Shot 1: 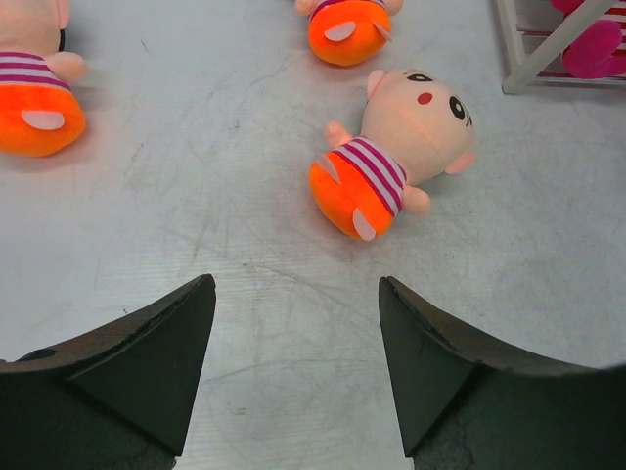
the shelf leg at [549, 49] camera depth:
15 inches.
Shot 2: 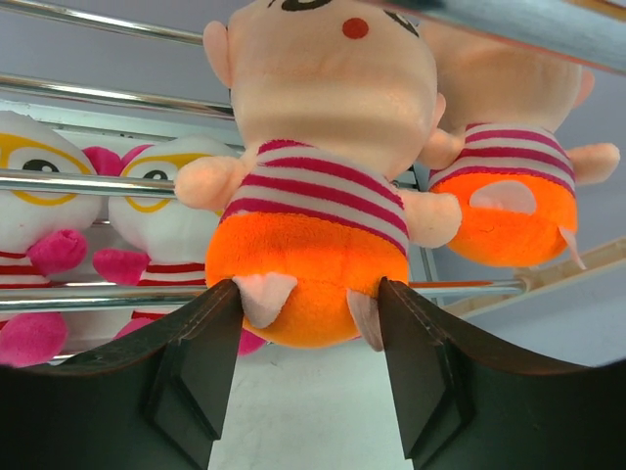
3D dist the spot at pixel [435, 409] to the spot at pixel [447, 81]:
8 inches.
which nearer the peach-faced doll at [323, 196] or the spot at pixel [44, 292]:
The peach-faced doll at [323, 196].
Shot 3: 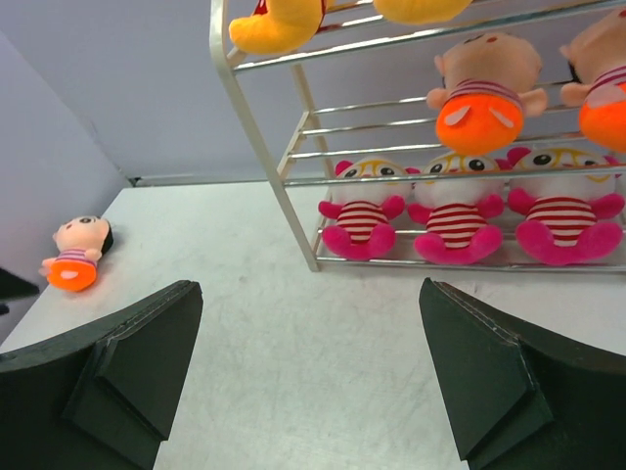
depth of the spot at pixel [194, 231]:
32 inches.
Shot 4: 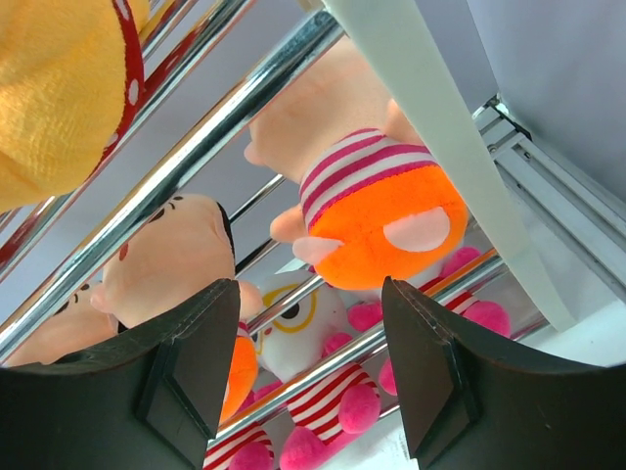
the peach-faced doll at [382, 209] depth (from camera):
7 inches.
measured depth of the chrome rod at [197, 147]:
4 inches.
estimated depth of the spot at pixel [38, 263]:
18 inches.
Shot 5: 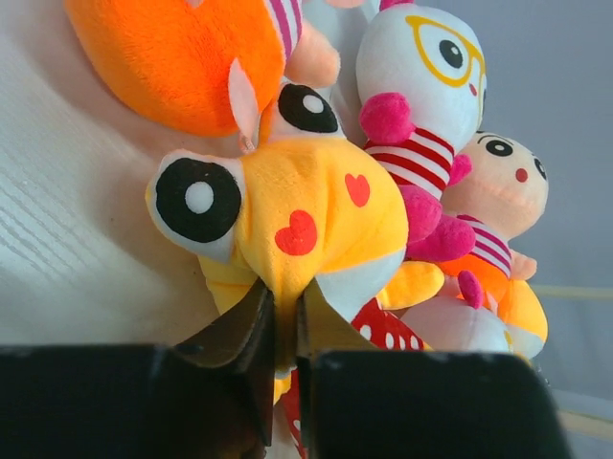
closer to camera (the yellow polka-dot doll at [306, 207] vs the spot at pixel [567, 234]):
The yellow polka-dot doll at [306, 207].
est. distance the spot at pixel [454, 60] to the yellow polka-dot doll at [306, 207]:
7 inches.
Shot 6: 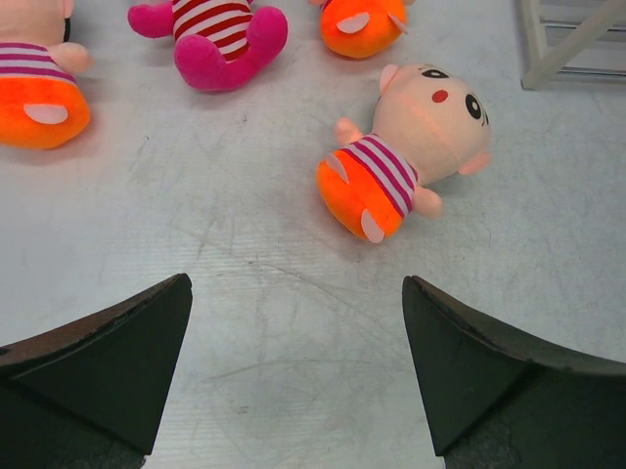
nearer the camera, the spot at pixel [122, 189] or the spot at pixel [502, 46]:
The spot at pixel [122, 189].
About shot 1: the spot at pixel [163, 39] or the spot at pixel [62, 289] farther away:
The spot at pixel [163, 39].
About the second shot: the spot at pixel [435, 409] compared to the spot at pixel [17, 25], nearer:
The spot at pixel [435, 409].
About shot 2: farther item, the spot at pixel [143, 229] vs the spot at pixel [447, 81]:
The spot at pixel [143, 229].
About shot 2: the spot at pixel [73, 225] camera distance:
11 inches.
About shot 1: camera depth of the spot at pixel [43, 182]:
14 inches.
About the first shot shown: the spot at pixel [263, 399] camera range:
13 inches.
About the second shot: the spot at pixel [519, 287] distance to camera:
10 inches.
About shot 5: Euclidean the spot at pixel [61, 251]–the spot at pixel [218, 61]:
4 inches.
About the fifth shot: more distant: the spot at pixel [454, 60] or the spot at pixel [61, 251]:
The spot at pixel [454, 60].
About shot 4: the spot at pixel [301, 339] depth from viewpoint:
14 inches.
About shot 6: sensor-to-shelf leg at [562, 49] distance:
15 inches.
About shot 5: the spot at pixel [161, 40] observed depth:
4 inches.
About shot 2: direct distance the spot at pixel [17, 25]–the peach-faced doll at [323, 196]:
14 inches.
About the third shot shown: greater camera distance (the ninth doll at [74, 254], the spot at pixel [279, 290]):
The ninth doll at [74, 254].
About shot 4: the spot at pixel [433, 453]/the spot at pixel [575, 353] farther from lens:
The spot at pixel [575, 353].
